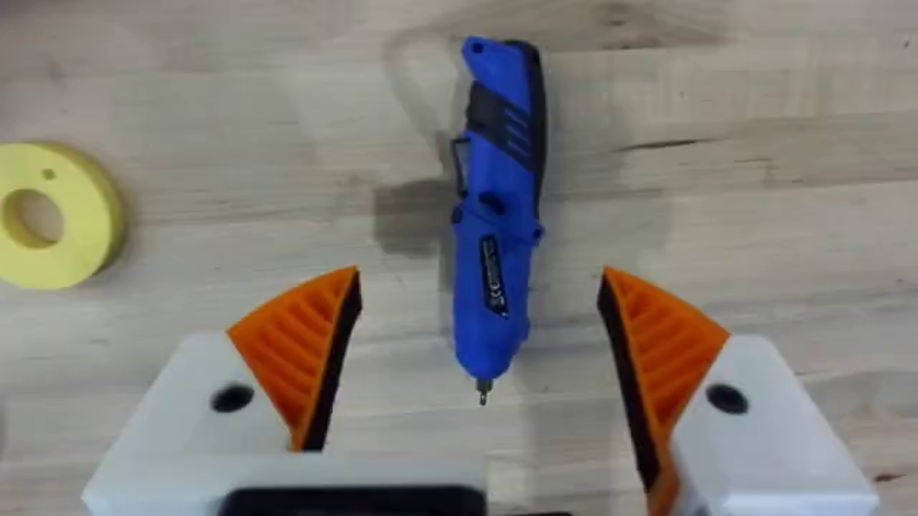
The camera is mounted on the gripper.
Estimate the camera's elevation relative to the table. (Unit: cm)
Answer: The camera is at 34 centimetres.
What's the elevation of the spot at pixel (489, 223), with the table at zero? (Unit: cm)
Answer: It's 4 centimetres up.
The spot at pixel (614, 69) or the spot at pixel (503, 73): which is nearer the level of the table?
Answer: The spot at pixel (614, 69) is lower.
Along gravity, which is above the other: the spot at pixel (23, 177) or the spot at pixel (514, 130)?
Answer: It's the spot at pixel (514, 130).
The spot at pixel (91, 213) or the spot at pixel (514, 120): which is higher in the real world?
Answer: It's the spot at pixel (514, 120).
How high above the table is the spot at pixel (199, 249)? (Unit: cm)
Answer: It's 0 centimetres up.
